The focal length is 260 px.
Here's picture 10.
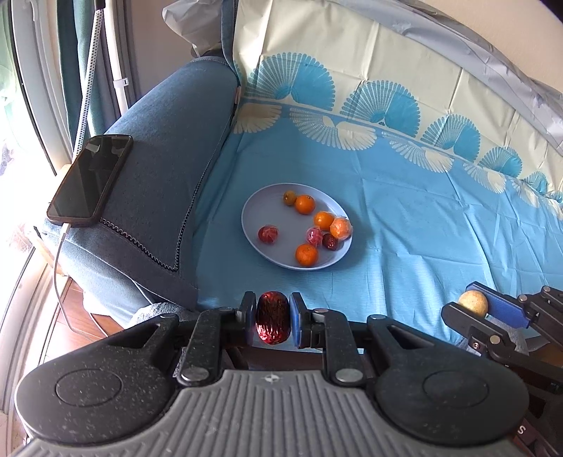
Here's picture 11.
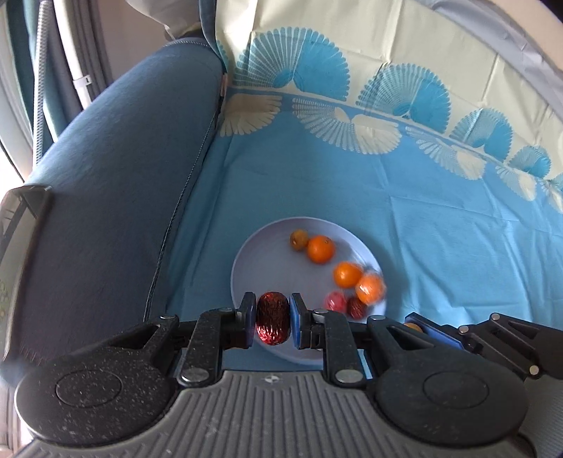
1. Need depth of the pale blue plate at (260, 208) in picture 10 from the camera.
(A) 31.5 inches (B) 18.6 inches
(B) 18.6 inches
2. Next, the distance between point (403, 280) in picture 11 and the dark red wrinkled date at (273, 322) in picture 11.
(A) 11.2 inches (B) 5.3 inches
(A) 11.2 inches
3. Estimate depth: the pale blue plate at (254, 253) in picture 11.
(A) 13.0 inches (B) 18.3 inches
(A) 13.0 inches
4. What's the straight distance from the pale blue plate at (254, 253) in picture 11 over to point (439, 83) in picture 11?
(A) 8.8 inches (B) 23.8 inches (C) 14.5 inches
(B) 23.8 inches
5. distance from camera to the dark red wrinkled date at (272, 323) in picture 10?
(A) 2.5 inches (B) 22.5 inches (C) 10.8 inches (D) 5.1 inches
(D) 5.1 inches
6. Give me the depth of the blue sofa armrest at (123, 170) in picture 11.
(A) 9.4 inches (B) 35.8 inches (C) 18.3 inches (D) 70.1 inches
(A) 9.4 inches
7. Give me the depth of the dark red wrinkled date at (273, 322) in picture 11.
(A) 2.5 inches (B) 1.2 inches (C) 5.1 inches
(C) 5.1 inches
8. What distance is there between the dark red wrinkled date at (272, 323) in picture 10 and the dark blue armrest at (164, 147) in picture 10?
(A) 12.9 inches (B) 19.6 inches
(A) 12.9 inches
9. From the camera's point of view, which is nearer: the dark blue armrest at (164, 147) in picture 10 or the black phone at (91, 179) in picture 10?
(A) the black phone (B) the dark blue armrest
(A) the black phone
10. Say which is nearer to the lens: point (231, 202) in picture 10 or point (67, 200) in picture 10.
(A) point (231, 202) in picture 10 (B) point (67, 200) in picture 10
(B) point (67, 200) in picture 10
